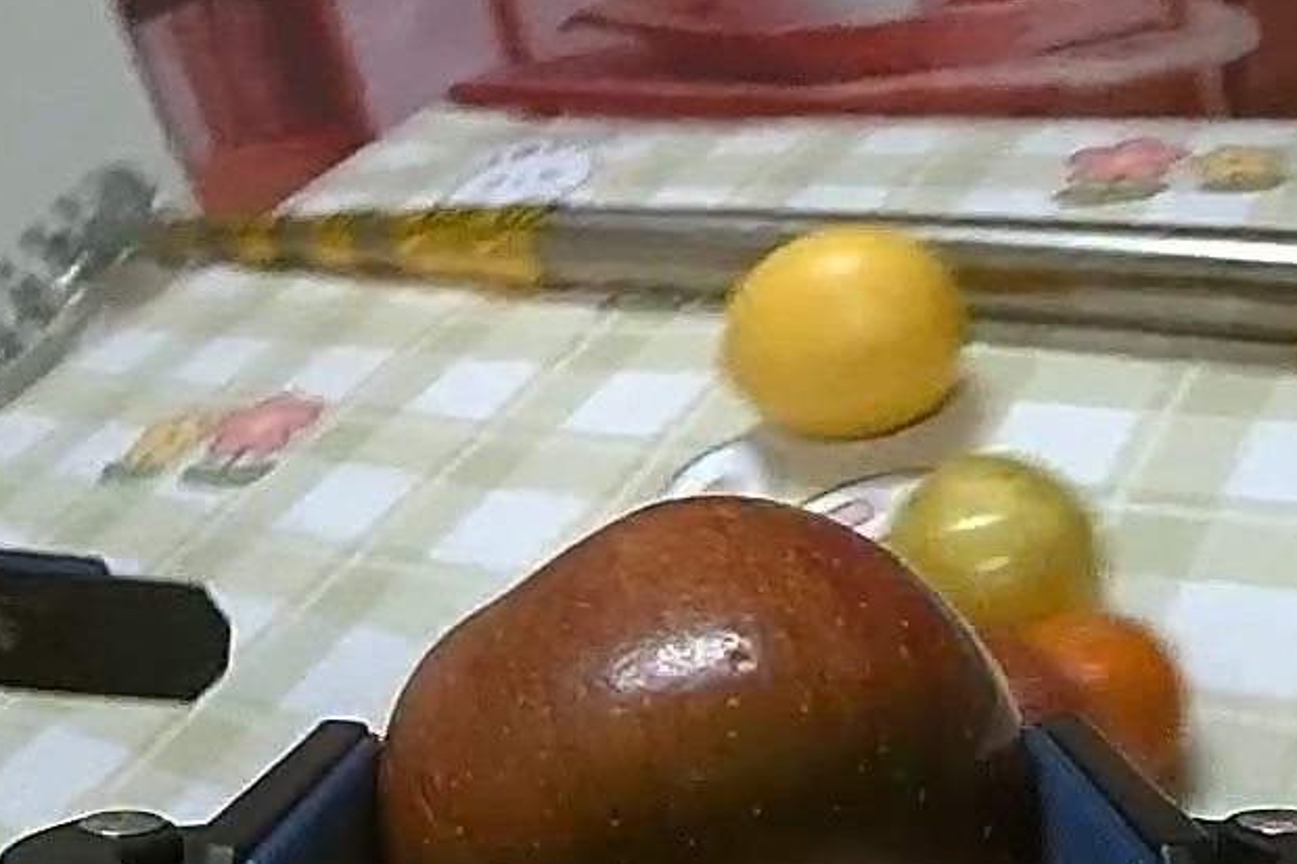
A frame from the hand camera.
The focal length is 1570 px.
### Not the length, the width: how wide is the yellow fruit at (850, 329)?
6cm

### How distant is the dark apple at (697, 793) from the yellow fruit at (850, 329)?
28cm

